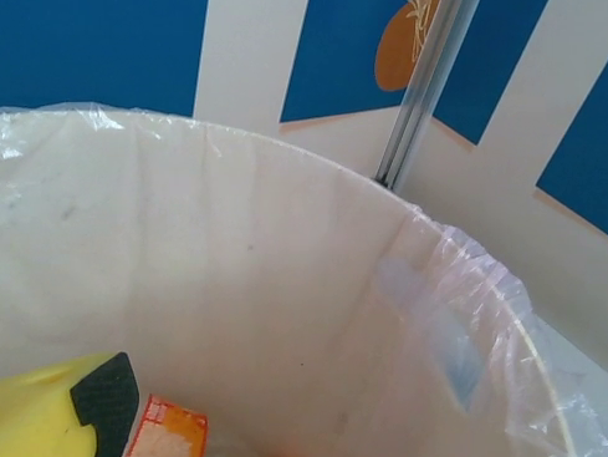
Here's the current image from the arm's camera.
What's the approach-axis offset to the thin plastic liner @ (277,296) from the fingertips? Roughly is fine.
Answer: 16 cm more.
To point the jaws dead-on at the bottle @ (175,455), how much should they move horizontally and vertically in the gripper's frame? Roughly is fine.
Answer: The in-plane displacement from the gripper axis to the bottle @ (175,455) amounts to 12 cm to the left and 19 cm down.
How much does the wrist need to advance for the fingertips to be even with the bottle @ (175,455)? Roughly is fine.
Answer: Roughly 12 cm ahead of the tips.
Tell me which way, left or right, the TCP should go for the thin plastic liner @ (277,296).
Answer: Looks like left.
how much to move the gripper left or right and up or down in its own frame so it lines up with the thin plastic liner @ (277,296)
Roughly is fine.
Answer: In the end effector's frame, pointing the fingers straight at the thin plastic liner @ (277,296) calls for a shift of 6 cm to the left and 11 cm down.
